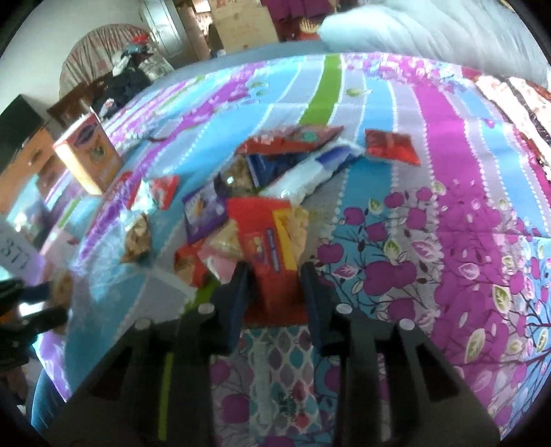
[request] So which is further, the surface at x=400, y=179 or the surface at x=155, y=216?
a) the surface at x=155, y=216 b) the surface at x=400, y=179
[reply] a) the surface at x=155, y=216
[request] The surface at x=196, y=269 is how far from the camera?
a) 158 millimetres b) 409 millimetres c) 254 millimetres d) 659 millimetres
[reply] a) 158 millimetres
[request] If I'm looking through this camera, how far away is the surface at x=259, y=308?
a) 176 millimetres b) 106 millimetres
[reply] b) 106 millimetres
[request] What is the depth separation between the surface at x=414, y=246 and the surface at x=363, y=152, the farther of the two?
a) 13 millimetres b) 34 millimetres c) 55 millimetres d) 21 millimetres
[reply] c) 55 millimetres
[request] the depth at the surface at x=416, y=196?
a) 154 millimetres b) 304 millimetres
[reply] a) 154 millimetres
